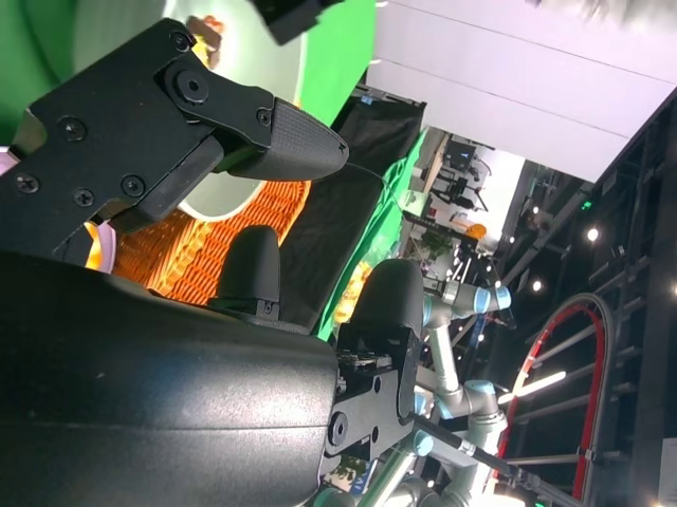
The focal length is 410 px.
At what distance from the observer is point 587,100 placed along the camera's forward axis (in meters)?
2.001

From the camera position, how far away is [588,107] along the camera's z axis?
2032 millimetres

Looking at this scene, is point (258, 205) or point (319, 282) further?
point (319, 282)

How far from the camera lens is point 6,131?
267 millimetres

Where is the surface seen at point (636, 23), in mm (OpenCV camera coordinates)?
(1177, -926, 1641)

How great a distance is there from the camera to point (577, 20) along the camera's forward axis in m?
1.714

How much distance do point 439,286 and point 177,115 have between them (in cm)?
123.4

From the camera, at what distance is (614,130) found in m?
2.095

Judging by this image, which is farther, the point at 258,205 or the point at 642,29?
the point at 642,29

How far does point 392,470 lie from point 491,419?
45.9 cm

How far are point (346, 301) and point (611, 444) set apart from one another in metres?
3.645

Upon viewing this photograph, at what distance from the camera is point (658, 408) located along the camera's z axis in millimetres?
3013

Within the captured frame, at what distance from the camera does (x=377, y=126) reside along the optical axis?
1.253 meters

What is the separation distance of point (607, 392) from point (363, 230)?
3.614m

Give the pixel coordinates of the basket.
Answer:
(168, 255)

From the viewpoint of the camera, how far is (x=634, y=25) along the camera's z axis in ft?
5.413

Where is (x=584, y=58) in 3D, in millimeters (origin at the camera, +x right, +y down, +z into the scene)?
(1086, -880, 1837)

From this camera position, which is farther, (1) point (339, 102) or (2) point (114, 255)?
(1) point (339, 102)
